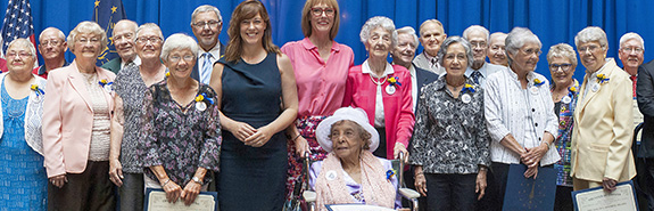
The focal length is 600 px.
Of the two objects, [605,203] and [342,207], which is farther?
[605,203]

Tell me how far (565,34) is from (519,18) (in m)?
0.46

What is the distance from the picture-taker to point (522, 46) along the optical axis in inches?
146

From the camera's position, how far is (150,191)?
310cm

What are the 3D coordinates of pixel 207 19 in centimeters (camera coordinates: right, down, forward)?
(-80, -57, 394)

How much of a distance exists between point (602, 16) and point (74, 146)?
187 inches

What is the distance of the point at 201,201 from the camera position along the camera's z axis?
3.14m

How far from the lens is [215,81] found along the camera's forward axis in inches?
131

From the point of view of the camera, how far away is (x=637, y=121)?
4912 millimetres

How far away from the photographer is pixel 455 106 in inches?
141

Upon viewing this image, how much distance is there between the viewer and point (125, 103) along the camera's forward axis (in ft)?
11.0

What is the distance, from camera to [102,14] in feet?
16.7

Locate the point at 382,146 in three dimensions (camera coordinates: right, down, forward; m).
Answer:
(0.34, 0.25, 3.73)

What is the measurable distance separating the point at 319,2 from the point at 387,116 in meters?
0.82

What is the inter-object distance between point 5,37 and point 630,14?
5.62 metres

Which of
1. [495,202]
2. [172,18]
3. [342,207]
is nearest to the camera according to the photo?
[342,207]

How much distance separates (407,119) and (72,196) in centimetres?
206

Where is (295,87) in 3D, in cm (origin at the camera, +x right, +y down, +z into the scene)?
(-18, -10, 340)

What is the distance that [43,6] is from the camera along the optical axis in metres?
5.49

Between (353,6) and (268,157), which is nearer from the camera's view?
(268,157)

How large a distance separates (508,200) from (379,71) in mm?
1076

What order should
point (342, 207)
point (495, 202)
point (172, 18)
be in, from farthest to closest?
point (172, 18)
point (495, 202)
point (342, 207)

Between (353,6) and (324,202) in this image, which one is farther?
(353,6)
